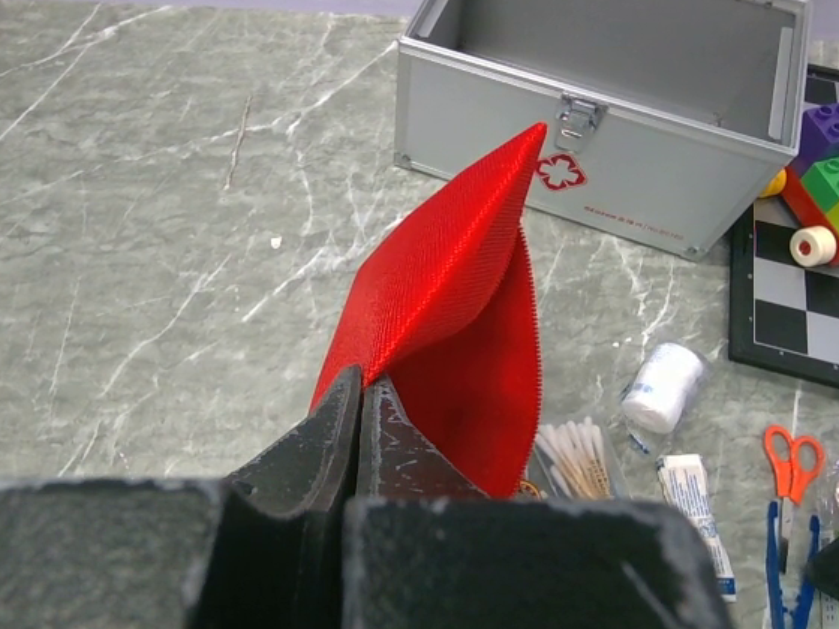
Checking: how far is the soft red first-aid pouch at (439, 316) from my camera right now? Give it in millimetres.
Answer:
around 152 millimetres
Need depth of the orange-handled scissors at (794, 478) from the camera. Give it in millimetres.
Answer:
around 367 millimetres
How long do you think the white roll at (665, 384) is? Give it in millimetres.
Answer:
around 58 millimetres
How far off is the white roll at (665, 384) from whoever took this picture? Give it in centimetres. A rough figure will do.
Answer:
around 37 centimetres
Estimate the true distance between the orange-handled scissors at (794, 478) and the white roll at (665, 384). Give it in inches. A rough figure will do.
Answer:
around 4 inches
